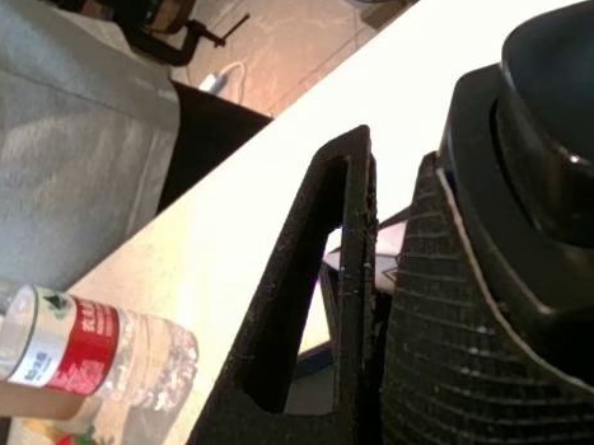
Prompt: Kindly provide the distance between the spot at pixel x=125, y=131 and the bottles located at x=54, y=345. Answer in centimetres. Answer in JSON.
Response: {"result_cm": 32}

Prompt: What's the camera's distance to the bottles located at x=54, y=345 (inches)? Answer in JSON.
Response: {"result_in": 21}

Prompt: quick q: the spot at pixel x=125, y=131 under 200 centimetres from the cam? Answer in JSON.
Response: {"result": true}

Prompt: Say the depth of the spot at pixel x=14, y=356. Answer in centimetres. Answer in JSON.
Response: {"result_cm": 54}

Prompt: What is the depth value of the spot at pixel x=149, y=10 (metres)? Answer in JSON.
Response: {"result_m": 1.08}

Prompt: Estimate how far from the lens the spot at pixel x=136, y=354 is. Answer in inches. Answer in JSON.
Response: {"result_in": 23}

